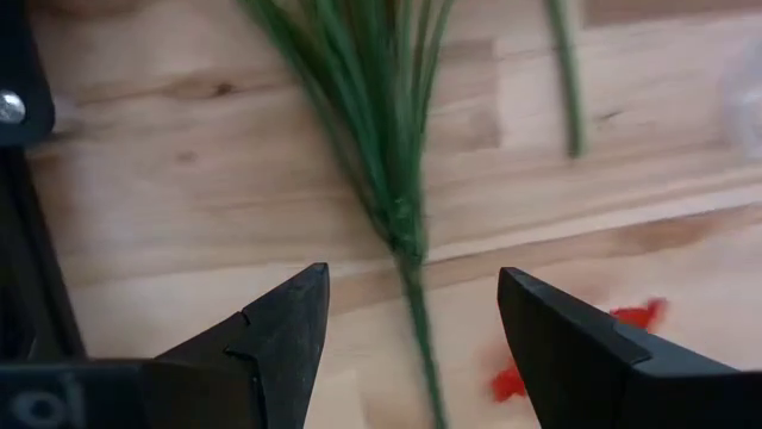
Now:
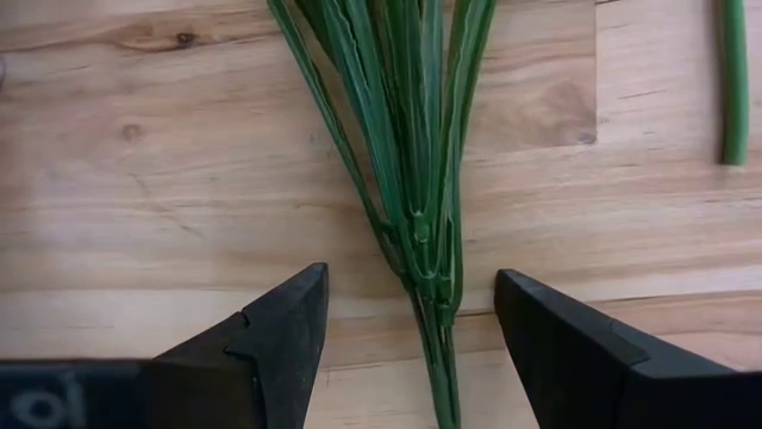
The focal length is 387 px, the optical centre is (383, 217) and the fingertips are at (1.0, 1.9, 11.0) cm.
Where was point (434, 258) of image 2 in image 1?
[411, 227]
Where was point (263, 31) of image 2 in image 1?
[281, 81]
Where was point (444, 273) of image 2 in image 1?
[413, 236]
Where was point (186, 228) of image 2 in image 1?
[229, 222]
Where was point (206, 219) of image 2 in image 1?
[243, 215]
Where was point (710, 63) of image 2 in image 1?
[562, 96]
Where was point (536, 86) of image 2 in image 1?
[463, 114]
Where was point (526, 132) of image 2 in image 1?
[458, 142]
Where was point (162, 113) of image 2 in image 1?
[210, 143]
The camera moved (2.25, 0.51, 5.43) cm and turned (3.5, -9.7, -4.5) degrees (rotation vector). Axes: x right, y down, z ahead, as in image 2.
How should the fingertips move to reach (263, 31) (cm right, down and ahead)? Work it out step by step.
Match in image 1: (281, 81)
Lens distortion: small
Corrected for the turn = (281, 81) rotated by (-3.5, 9.7, 4.5) degrees = (359, 106)
Shift in x = 359 − 263 = 96 px
Pixels from centre = 359 − 383 = -24 px
Depth = (focal length × move right − pixels from centre × move ahead) / shift = (387 × 2.25 − (-24) × 5.43) / 96 = (870.75 − (-130.32)) / 96 = 1001.07 / 96 = 10.4 cm
Right of the camera = (x − centre x) × depth / focal length = (263 − 383) × 10.4 / 387 = -3.2 cm
Down from the camera = (y − centre y) × depth / focal length = (31 − 217) × 10.4 / 387 = -5.0 cm
From the fingertips = (right, down, depth) − fingertips = (-3.2, -5.0, 10.4) − (1.0, 1.9, 11.0) = (-4.2, -6.9, -0.6) cm
Is that point where the fingertips would close? no
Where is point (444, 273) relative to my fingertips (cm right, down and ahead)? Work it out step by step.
Match in image 1: (413, 236)
Lens distortion: small
Corrected for the turn = (413, 236) rotated by (-3.5, 9.7, 4.5) degrees = (478, 266)
Shift in x = 478 − 444 = 34 px
Pixels from centre = 478 − 383 = 95 px
Depth = (focal length × move right − pixels from centre × move ahead) / shift = (387 × 2.25 − 95 × 5.43) / 34 = (870.75 − 515.85) / 34 = 354.9 / 34 = 10.4 cm
Right of the camera = (x − centre x) × depth / focal length = (444 − 383) × 10.4 / 387 = 1.6 cm
Down from the camera = (y − centre y) × depth / focal length = (273 − 217) × 10.4 / 387 = 1.5 cm
From the fingertips = (right, down, depth) − fingertips = (1.6, 1.5, 10.4) − (1.0, 1.9, 11.0) = (0.6, -0.4, -0.6) cm
Is that point where the fingertips would close? yes
